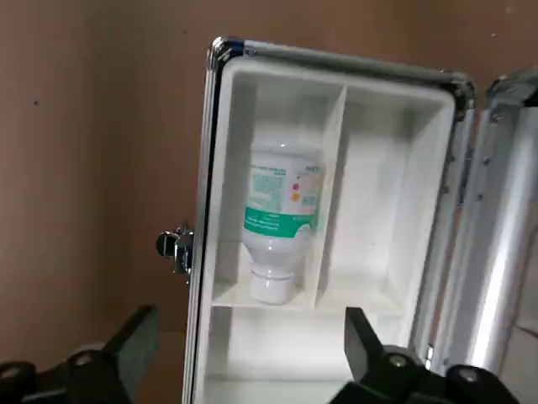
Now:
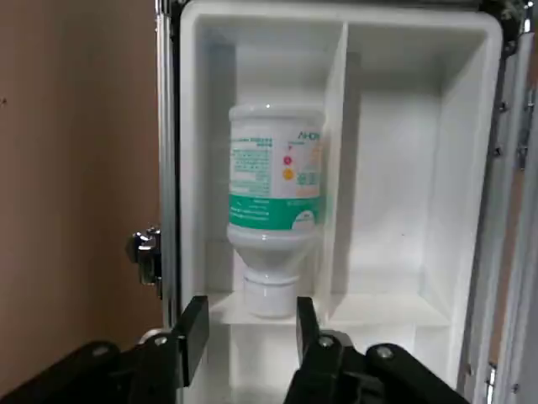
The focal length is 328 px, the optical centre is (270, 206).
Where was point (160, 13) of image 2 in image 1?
[210, 69]
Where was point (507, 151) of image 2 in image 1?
[452, 190]
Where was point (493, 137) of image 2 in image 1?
[444, 179]
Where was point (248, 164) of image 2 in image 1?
[265, 186]
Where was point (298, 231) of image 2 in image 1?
[298, 239]
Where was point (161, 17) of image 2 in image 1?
[210, 72]
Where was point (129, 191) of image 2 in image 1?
[143, 190]
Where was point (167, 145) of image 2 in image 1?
[204, 166]
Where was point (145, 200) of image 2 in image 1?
[157, 200]
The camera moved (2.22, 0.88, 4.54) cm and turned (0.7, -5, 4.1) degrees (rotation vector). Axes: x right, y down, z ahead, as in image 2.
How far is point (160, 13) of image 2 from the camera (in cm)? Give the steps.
Same point in image 1: (210, 69)
Lens distortion: small
Corrected for the turn = (210, 69) rotated by (-0.7, 5, -4.1) degrees = (230, 79)
Parallax in x = 230 - 160 = 70 px
Pixels from centre = 230 - 270 = -40 px
Depth = (focal length * move right - pixels from centre * move ahead) / parallax = (328 * 2.22 - (-40) * 4.54) / 70 = (728.16 - (-181.6)) / 70 = 909.76 / 70 = 13.0 cm
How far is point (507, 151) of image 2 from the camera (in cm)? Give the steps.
Same point in image 1: (452, 190)
Lens distortion: small
Corrected for the turn = (452, 190) rotated by (-0.7, 5, -4.1) degrees = (490, 179)
Parallax in y = 179 - 151 = 28 px
Pixels from centre = 179 - 206 = -27 px
Depth = (focal length * move down - pixels from centre * move ahead) / parallax = (328 * 0.88 - (-27) * 4.54) / 28 = (288.64 - (-122.58)) / 28 = 411.22 / 28 = 14.7 cm
